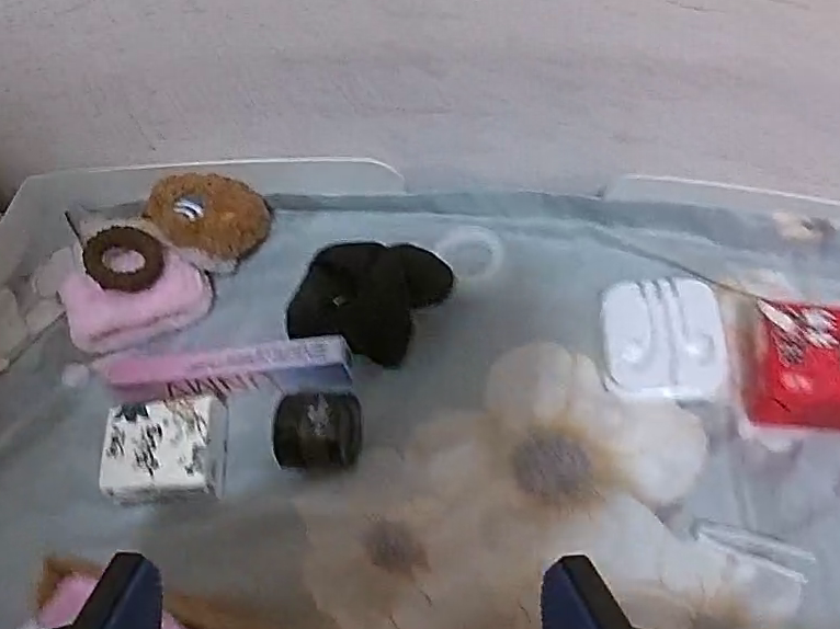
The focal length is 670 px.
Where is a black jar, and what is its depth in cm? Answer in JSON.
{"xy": [314, 430], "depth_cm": 28.9}
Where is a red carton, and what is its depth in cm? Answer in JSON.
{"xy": [835, 364], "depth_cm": 22.8}
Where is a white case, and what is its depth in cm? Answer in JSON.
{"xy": [659, 336], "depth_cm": 26.8}
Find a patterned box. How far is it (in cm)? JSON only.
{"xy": [163, 448], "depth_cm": 31.9}
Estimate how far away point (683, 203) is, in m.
0.284
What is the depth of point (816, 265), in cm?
26.0
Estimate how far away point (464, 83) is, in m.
0.271
